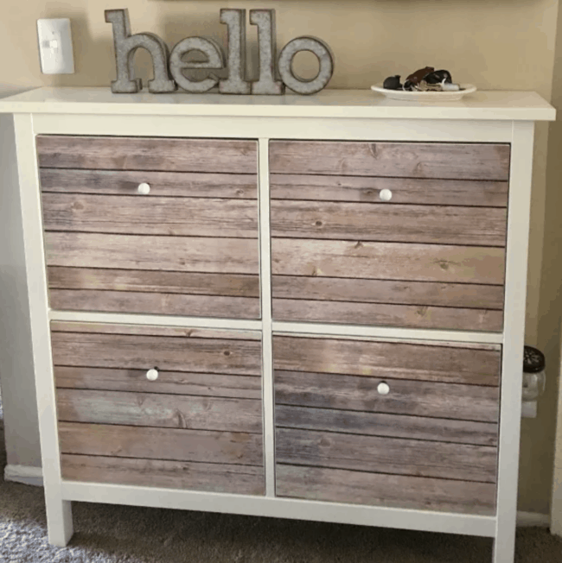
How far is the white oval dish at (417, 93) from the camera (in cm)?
183.4
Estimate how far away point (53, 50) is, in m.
2.19
